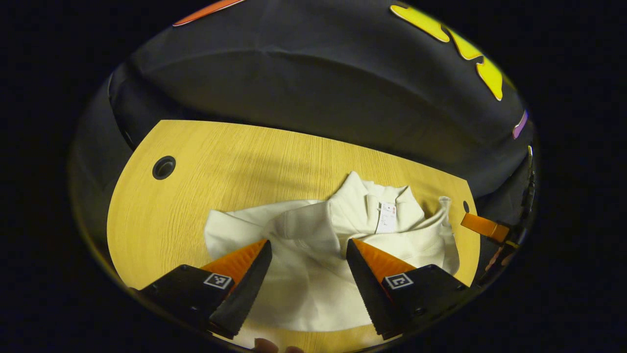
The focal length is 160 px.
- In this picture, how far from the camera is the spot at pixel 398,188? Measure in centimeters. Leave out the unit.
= 24
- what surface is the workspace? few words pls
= light wood-grain tabletop
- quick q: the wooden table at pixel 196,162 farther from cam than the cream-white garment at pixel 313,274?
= yes
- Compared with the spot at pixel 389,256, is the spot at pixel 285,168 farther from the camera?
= yes
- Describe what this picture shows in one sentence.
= A fisheye view of two black-and-orange gripper fingers over a cream-white garment lying on a light wooden table, with dark fabric behind it.
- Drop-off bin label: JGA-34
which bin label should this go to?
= It should go to the bin labelled JGA-34.
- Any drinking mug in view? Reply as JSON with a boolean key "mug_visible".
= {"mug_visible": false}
